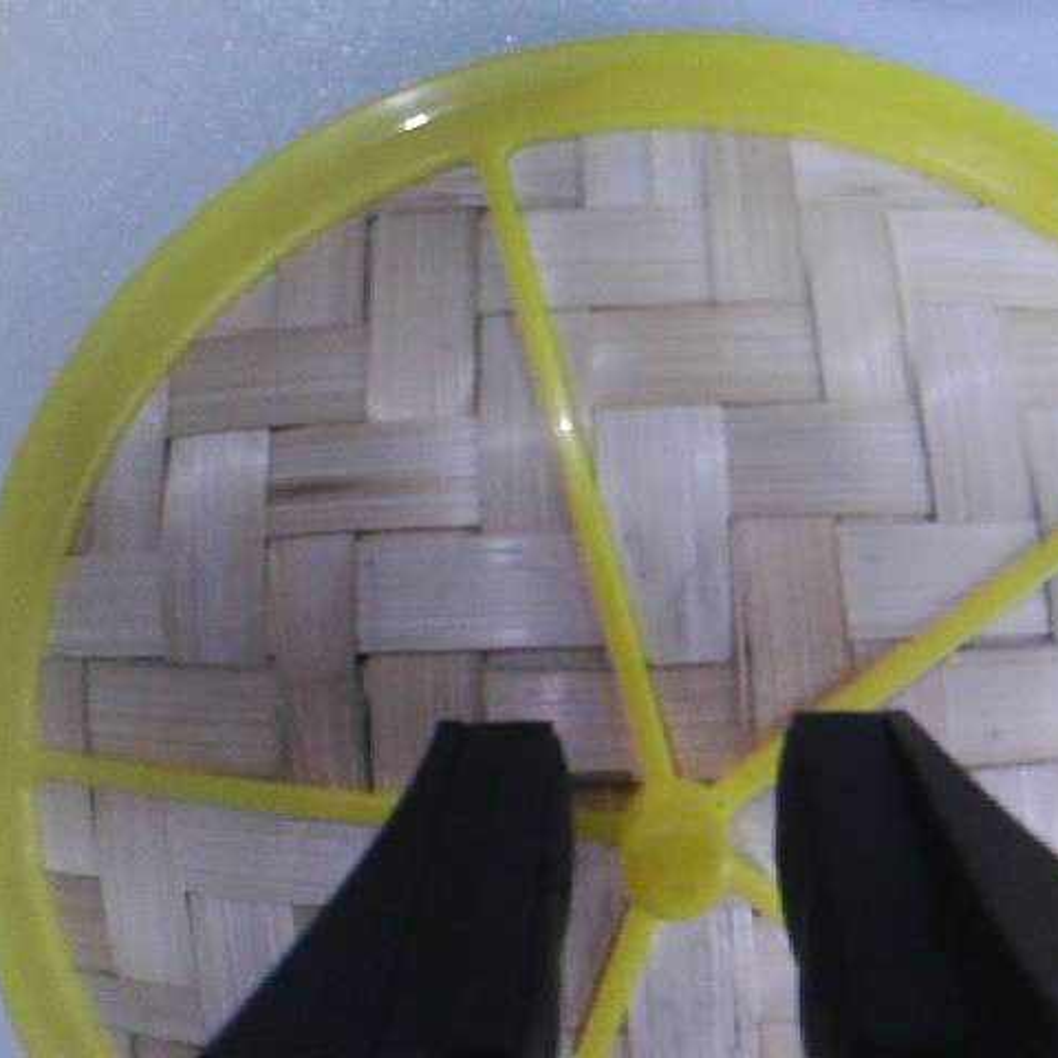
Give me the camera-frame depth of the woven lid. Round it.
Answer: Maybe 15 cm.
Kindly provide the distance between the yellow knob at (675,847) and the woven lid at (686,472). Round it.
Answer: Approximately 5 cm.
